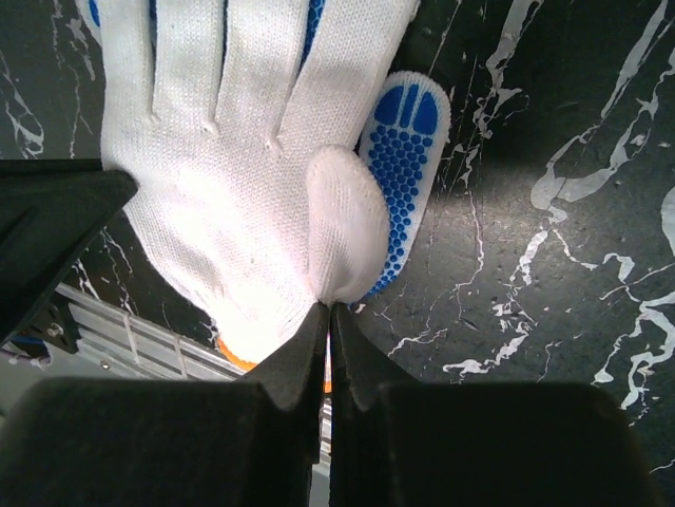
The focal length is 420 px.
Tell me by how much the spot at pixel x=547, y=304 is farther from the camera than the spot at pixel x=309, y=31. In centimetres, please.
approximately 3.0 centimetres
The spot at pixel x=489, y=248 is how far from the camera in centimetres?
approximately 16.9 centimetres
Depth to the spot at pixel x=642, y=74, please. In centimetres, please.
approximately 12.0 centimetres
